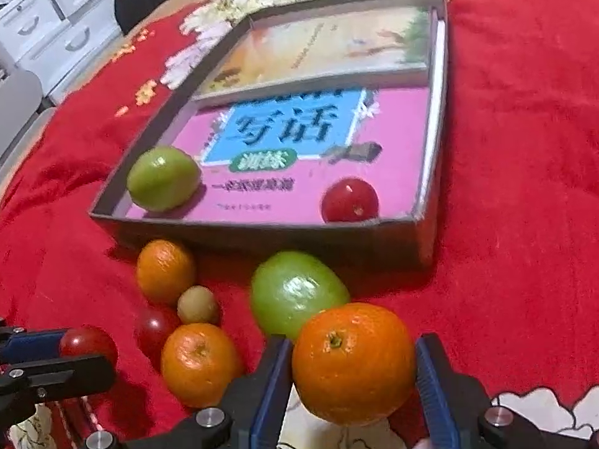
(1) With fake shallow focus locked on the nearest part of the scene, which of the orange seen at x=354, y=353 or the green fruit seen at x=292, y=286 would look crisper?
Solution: The orange.
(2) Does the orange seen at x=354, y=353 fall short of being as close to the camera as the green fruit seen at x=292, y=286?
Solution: No.
